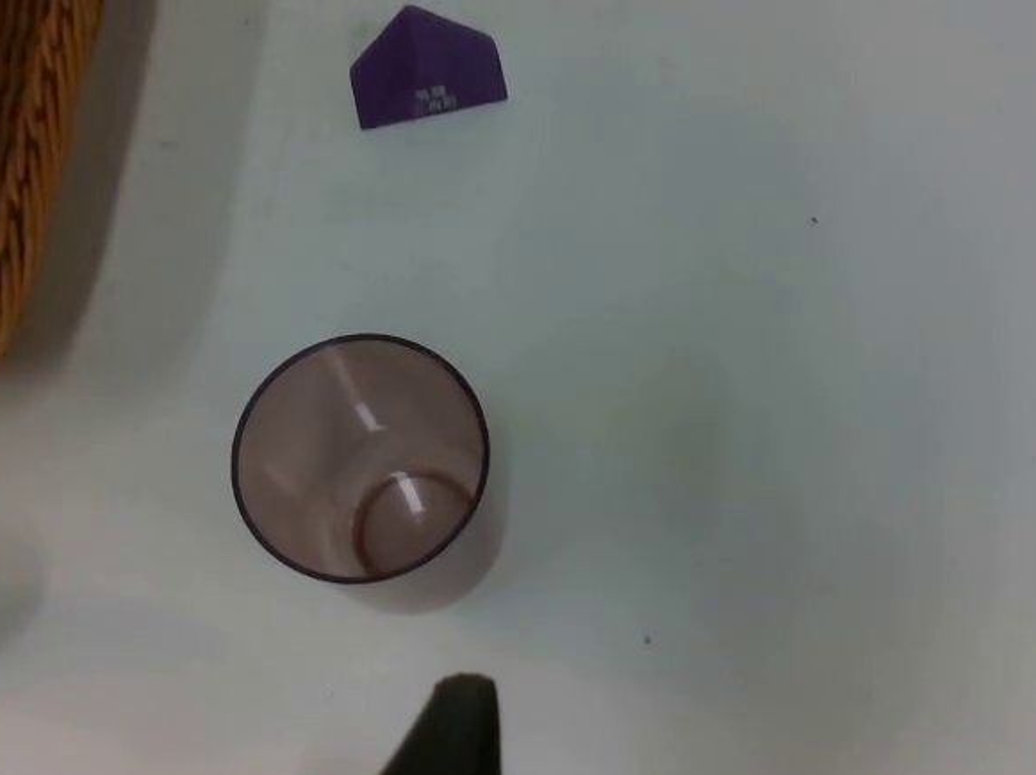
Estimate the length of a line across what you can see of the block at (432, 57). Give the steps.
Physical size ≈ 5.9 cm
Edge pixels: (350, 76), (495, 44)
Apparent size = √((495 - 350)² + (76 - 44)²) = 148 px
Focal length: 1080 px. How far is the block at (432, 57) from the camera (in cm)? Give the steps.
Depth = focal length × physical size / apparent size = 1080 × 5.9 / 148 = 43.1 cm
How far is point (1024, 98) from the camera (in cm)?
43.1
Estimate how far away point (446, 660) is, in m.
0.375
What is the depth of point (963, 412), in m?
0.395
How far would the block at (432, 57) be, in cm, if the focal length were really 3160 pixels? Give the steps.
Depth = focal length × physical size / apparent size = 3160 × 5.9 / 148 = 126.0 cm
